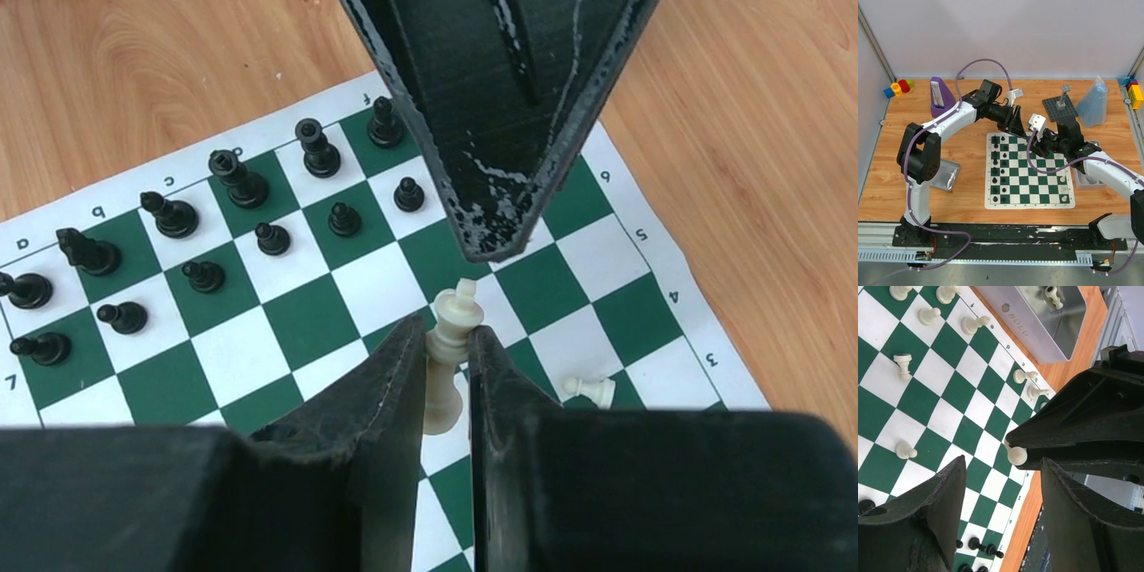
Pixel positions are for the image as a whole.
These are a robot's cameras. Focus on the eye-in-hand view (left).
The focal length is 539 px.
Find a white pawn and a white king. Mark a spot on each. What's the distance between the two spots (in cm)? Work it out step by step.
White pawn: at (588, 385), depth ~ 26.1 cm
White king: at (451, 347), depth ~ 13.9 cm
Gap in the image plane ~ 7.3 cm
Depth gap = 26.1 - 13.9 = 12.2 cm
Distance = sqrt(gap in the image plane**2 + depth gap**2) = sqrt(7.3**2 + 12.2**2) = 14.2 cm
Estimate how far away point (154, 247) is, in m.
0.268
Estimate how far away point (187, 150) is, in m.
0.280
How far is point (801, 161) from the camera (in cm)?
30.6
